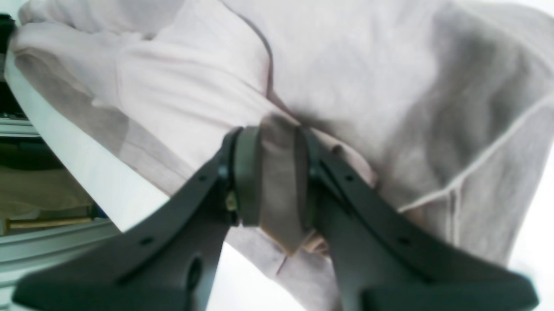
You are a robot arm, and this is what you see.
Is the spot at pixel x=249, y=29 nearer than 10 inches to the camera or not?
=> Yes.
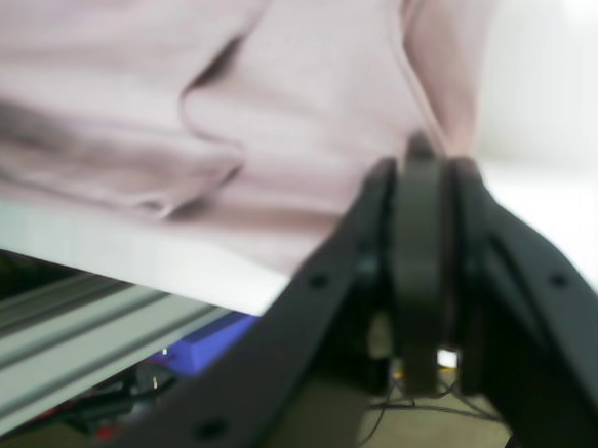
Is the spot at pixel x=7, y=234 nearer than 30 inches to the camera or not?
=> Yes.
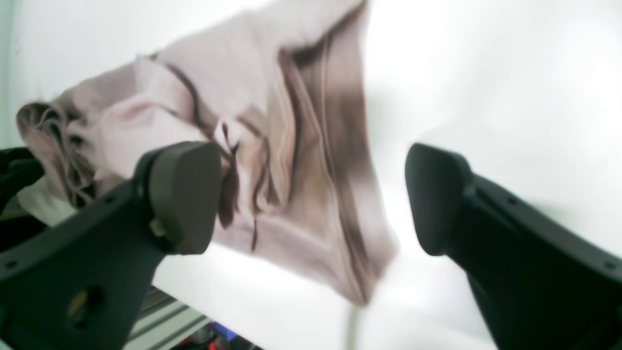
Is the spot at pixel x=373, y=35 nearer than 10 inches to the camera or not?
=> Yes.
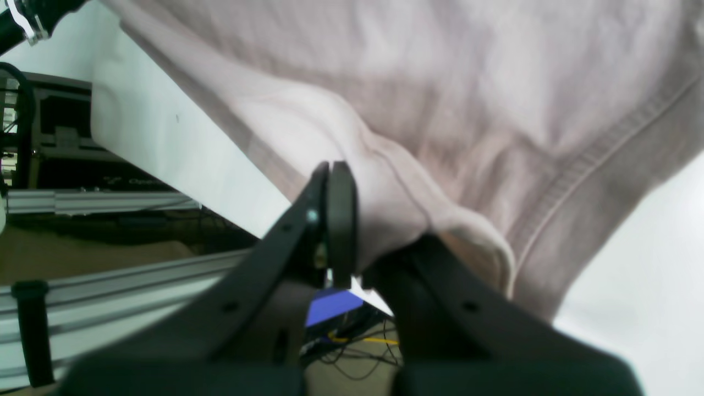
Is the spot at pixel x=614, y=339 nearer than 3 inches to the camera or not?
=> No.
